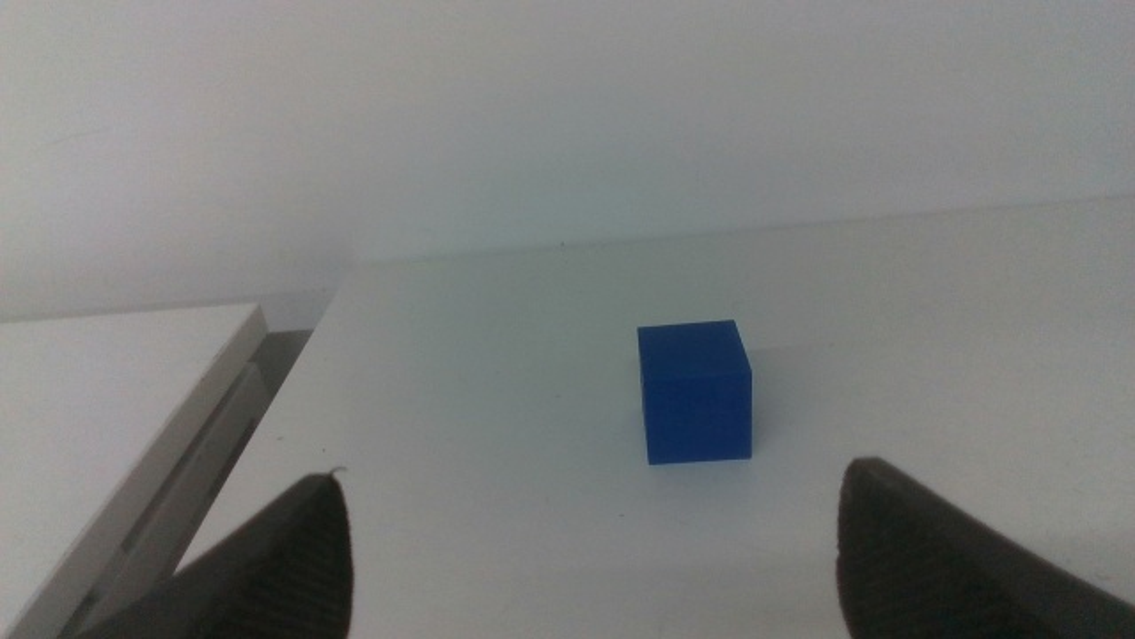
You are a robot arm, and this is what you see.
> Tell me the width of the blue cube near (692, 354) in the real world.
5.0 centimeters
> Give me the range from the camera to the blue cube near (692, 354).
38.4 centimeters
